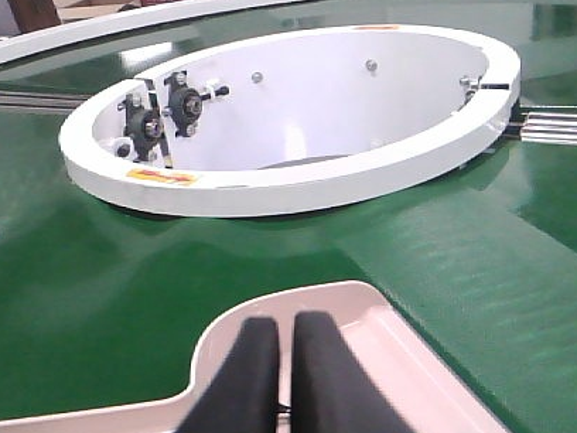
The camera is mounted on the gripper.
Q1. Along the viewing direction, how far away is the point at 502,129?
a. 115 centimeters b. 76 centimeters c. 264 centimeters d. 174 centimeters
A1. b

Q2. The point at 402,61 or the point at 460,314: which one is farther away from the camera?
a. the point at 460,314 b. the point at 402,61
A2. b

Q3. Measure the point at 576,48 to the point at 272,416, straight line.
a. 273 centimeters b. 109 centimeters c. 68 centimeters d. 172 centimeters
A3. b

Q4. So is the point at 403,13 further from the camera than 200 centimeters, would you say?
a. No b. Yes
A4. a

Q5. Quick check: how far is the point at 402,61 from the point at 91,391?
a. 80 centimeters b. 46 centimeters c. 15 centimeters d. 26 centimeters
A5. a

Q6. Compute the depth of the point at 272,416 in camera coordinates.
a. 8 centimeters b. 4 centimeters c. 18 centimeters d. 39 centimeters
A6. a

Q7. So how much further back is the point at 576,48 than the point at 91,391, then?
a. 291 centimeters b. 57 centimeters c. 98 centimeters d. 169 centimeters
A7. b

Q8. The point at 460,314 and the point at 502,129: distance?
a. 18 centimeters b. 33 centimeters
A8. b

